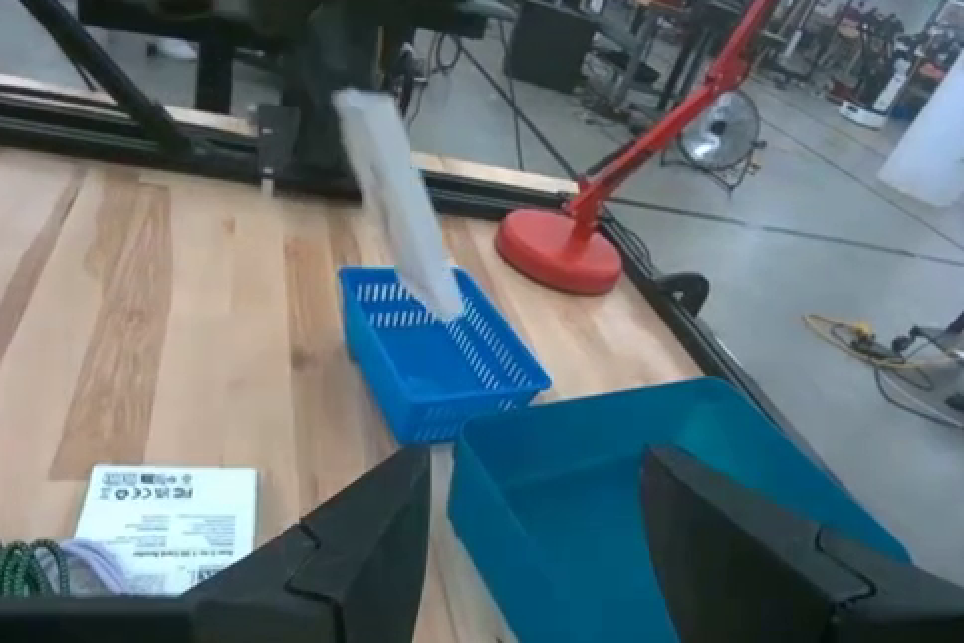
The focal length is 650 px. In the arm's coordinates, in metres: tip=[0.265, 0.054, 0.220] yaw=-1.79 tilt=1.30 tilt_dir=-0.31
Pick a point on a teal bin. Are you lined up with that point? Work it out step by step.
Teal bin: at (542, 504)
Going straight down, the gripper lands: below the picture
Error right in the picture: about 0.114 m
Error up in the picture: about 0.218 m
Picture right, in the arm's axes = (cos(yaw), sin(yaw)) = (cos(-1.79), sin(-1.79)) = (-0.217, -0.976)
Picture up, in the arm's axes = (-sin(yaw), cos(yaw)) = (0.976, -0.217)
Move = error right * picture right + error up * picture up = 0.114 * (-0.217, -0.976) + 0.218 * (0.976, -0.217) = (0.188, -0.159) m
Goal = tip + move = (0.265, 0.054) + (0.188, -0.159) = (0.453, -0.105) m
Length of the move = sqrt(0.188^2 + (-0.159)^2) = 0.246 m
Lined up (within 0.02 m)? 0.246 >= 0.02, so no
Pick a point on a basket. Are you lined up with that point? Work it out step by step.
Basket: at (455, 371)
Going straight down, the gripper lands: below the picture
Error right in the picture: about 0.048 m
Error up in the picture: about 0.343 m
Picture right, in the arm's axes = (cos(yaw), sin(yaw)) = (cos(-1.79), sin(-1.79)) = (-0.217, -0.976)
Picture up, in the arm's axes = (-sin(yaw), cos(yaw)) = (0.976, -0.217)
Move = error right * picture right + error up * picture up = 0.048 * (-0.217, -0.976) + 0.343 * (0.976, -0.217) = (0.324, -0.121) m
Goal = tip + move = (0.265, 0.054) + (0.324, -0.121) = (0.589, -0.067) m
Length of the move = sqrt(0.324^2 + (-0.121)^2) = 0.346 m
Lined up (within 0.02 m)? 0.346 >= 0.02, so no
